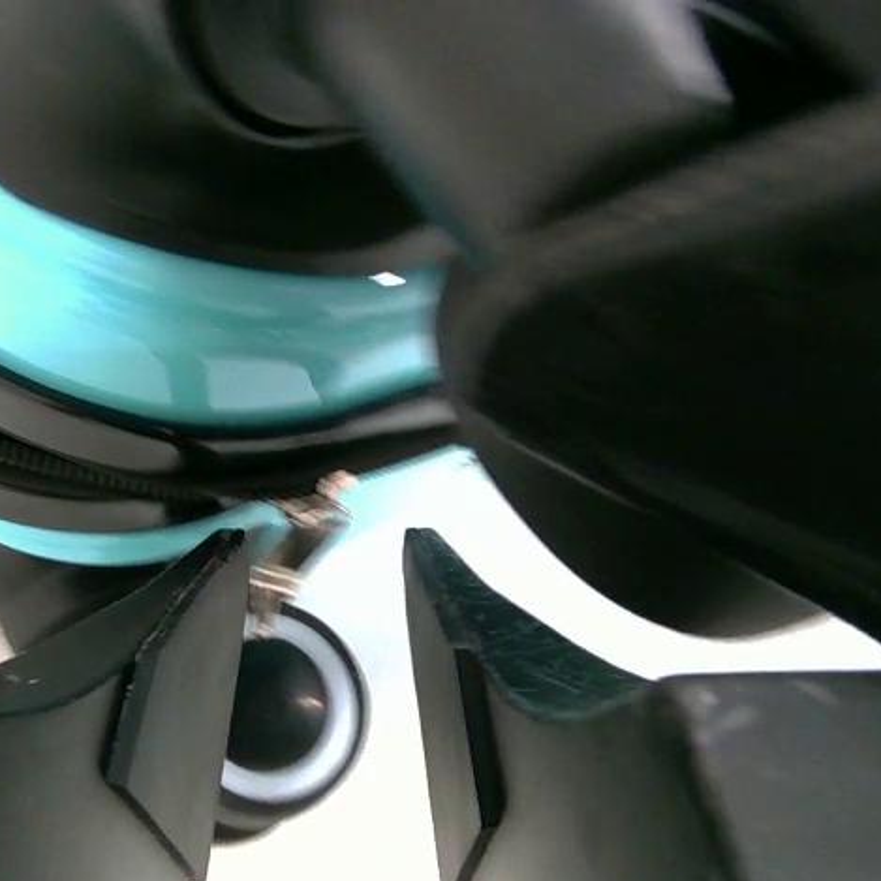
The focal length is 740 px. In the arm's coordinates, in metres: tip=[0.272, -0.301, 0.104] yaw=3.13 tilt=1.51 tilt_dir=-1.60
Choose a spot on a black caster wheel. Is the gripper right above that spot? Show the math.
Black caster wheel: at (301, 759)
Spot straight below the gripper: (234, 688)
Offset right in the image ≈ 0.020 m
Offset up in the image ≈ -0.021 m
Image right, in the arm's axes = (cos(yaw), sin(yaw)) = (cos(3.13), sin(3.13)) = (-1.000, 0.012)
Image up, in the arm's axes = (-sin(yaw), cos(yaw)) = (-0.012, -1.000)
Move = offset right × image right + offset up × image up = 0.020 × (-1.000, 0.012) + (-0.021) × (-0.012, -1.000) = (-0.020, 0.021) m
Target = tip + move = (0.272, -0.301) + (-0.020, 0.021) = (0.252, -0.280) m
Length of the move = √((-0.020)² + 0.021²) = 0.029 m
Lined up (within 0.02 m)? 0.029 ≥ 0.02, so no
